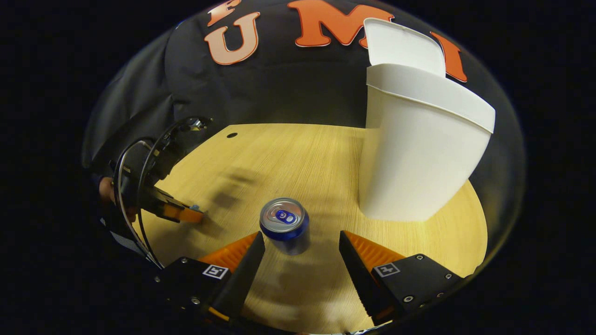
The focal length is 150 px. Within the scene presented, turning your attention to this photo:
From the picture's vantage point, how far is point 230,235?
0.244 metres

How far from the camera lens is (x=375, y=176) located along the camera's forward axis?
196mm

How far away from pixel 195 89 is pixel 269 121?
0.459 m

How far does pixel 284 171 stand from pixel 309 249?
231 mm

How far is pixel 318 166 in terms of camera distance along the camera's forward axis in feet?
1.281

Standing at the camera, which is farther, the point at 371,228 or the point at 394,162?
the point at 371,228

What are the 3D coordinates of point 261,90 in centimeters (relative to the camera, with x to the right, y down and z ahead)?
(-15.8, -38.9, 53.7)

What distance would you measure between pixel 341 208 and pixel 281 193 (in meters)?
0.133

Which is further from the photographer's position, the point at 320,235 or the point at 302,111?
the point at 302,111

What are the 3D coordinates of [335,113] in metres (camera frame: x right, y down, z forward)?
(0.143, -0.259, 0.534)

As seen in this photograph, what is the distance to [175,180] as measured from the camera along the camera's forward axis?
1.312 feet

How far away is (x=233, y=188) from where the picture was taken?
0.351 metres

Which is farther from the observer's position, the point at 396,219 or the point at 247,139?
the point at 247,139

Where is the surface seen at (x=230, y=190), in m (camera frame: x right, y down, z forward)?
(-0.172, 0.056, 0.346)

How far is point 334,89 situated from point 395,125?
0.430 metres

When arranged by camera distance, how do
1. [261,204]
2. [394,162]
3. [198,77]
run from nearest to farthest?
1. [394,162]
2. [261,204]
3. [198,77]

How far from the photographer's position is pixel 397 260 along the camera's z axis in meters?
0.066

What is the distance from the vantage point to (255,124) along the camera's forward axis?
0.692 m

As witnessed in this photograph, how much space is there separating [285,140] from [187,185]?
1.253 feet

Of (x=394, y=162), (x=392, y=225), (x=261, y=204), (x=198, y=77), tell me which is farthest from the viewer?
(x=198, y=77)

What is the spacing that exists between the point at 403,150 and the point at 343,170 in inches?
9.06

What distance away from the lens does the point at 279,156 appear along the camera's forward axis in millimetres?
445

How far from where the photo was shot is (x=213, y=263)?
0.075 meters
